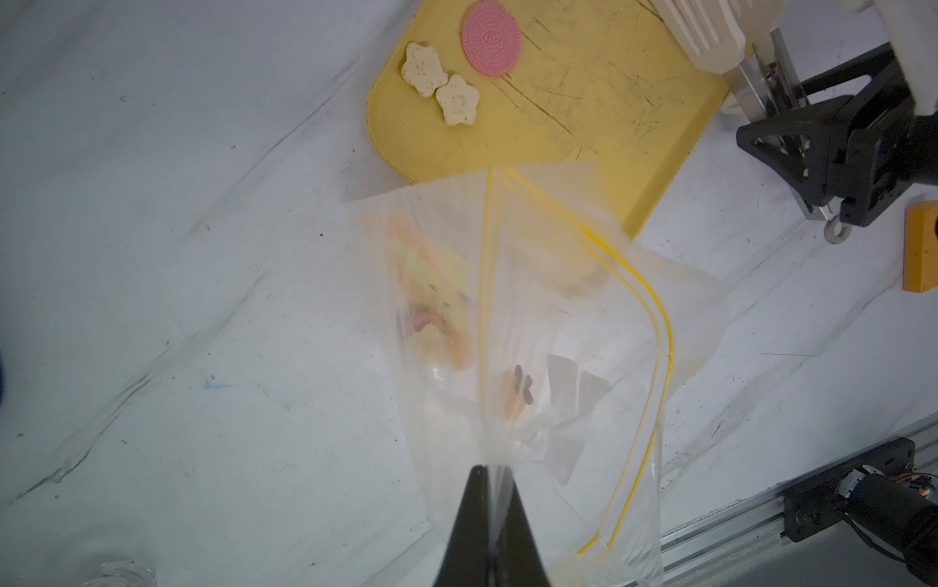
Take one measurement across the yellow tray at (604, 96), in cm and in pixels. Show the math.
Actual size: about 25.5 cm
Edge pixels: (389, 57), (700, 134)
Size in the image = sqrt((700 - 389)^2 + (134 - 57)^2) = 320 px
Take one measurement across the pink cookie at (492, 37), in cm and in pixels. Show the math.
Actual size: about 4.2 cm
Edge pixels: (465, 55), (516, 22)
Size in the image = sqrt((516 - 465)^2 + (55 - 22)^2) = 61 px
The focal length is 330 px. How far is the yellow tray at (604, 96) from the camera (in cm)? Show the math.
Distance from the camera = focal length * actual size / size in the image = 330 * 25.5 / 320 = 26.3 cm
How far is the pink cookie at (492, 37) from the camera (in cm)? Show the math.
Distance from the camera = focal length * actual size / size in the image = 330 * 4.2 / 61 = 22.7 cm
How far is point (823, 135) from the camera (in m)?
0.20
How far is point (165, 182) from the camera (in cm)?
20.4
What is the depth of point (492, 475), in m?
0.09
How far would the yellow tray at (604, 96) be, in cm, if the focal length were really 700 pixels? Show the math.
Distance from the camera = focal length * actual size / size in the image = 700 * 25.5 / 320 = 55.8 cm
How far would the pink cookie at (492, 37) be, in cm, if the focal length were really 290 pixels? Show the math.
Distance from the camera = focal length * actual size / size in the image = 290 * 4.2 / 61 = 20.0 cm
